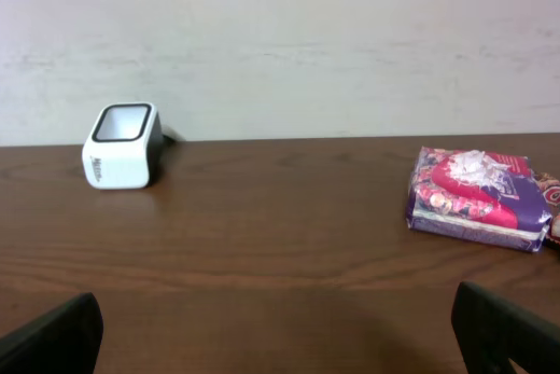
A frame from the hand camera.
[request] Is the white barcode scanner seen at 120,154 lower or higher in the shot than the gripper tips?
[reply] higher
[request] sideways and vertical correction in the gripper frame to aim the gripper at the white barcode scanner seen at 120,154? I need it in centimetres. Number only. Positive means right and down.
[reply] [-19.3, 7.0]
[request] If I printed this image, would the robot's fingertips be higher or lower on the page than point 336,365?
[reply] higher
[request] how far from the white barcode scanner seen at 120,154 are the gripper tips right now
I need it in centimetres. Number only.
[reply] 40.8
